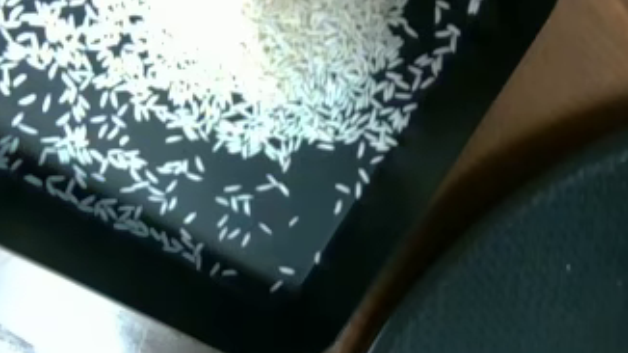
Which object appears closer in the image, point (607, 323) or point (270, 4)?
point (270, 4)

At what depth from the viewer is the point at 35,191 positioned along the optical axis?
241 mm

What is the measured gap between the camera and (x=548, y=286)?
278 millimetres

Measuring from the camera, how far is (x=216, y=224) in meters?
0.254

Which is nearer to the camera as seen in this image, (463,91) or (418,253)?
(463,91)

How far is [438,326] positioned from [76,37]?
18.8cm

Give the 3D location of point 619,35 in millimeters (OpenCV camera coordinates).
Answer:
(130, -60, 262)

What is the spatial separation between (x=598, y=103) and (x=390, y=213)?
4.20 inches

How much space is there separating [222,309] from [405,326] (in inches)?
3.19

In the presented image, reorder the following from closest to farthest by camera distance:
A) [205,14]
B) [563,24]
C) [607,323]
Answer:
[205,14]
[563,24]
[607,323]

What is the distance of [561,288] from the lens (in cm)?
27.9

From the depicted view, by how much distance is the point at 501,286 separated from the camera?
0.900 feet

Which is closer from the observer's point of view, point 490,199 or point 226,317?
point 226,317

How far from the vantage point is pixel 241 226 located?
25.6 centimetres

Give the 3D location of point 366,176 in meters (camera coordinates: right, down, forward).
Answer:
(0.022, 0.000, 0.258)

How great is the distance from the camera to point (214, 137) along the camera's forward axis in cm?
24.6

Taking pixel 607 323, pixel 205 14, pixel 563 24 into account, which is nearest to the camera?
pixel 205 14

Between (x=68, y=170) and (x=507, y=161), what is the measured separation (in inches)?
7.04

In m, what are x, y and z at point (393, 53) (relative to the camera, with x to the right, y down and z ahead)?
(0.032, -0.048, 0.248)

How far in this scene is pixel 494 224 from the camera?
26.6 centimetres

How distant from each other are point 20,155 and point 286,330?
0.398 ft

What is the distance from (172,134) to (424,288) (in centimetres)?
12.3

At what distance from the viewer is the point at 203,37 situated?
237mm
